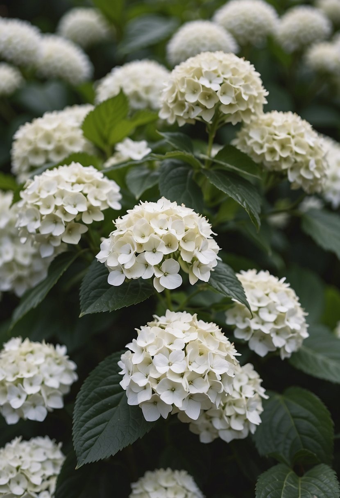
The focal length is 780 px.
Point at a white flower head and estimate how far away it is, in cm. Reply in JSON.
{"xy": [213, 90], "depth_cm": 106.8}
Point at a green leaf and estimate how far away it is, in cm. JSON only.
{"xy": [105, 415], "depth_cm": 97.4}
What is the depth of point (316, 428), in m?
1.089
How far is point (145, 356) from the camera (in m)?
0.922
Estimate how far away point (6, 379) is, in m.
1.055
